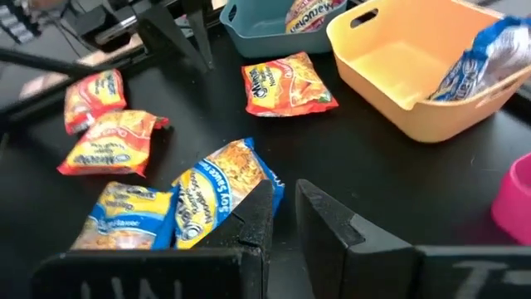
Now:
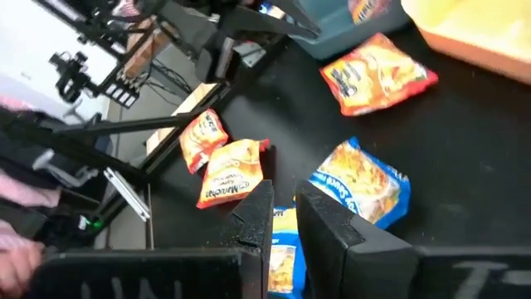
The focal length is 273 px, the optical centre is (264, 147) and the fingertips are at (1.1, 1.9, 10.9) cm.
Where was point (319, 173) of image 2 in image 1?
[205, 162]
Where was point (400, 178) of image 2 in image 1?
[277, 184]
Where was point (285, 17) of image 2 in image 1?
out of view
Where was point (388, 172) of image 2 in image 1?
[269, 176]
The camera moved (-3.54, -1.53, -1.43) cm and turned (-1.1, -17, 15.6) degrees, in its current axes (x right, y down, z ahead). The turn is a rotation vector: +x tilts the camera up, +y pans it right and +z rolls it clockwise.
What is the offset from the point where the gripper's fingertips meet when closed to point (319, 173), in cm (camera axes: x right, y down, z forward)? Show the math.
Match in image 1: (205, 162)
Lens distortion: small
Without the rotation = (205, 162) rotated by (1.1, 17, -15.6) degrees = (291, 161)
Disparity in x = 291 − 319 = -28 px
Pixels from centre = 291 − 264 = 27 px
Depth = (focal length × move right − pixels from centre × move ahead) ÷ disparity = (273 × (-3.54) − 27 × (-1.43)) ÷ (-28) = (-966.42 − (-38.61)) ÷ (-28) = -927.81 ÷ (-28) = 33.1 cm
Right of the camera = (x − centre x) × depth ÷ focal length = (319 − 264) × 33.1 ÷ 273 = 6.7 cm
Down from the camera = (y − centre y) × depth ÷ focal length = (173 − 147) × 33.1 ÷ 273 = 3.2 cm
From the fingertips = (right, down, depth) − fingertips = (6.7, 3.2, 33.1) − (1.1, 1.9, 10.9) = (5.6, 1.3, 22.2) cm
Between the fingers? no
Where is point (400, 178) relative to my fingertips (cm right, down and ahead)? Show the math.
Match in image 1: (277, 184)
Lens distortion: small
Without the rotation = (277, 184) rotated by (1.1, 17, -15.6) degrees = (370, 164)
Disparity in x = 370 − 400 = -30 px
Pixels from centre = 370 − 264 = 106 px
Depth = (focal length × move right − pixels from centre × move ahead) ÷ disparity = (273 × (-3.54) − 106 × (-1.43)) ÷ (-30) = (-966.42 − (-151.58)) ÷ (-30) = -814.84 ÷ (-30) = 27.2 cm
Right of the camera ≈ 13.7 cm
Down from the camera ≈ 3.2 cm
From the fingertips = (right, down, depth) − fingertips = (13.7, 3.2, 27.2) − (1.1, 1.9, 10.9) = (12.6, 1.3, 16.3) cm
Between the fingers? no
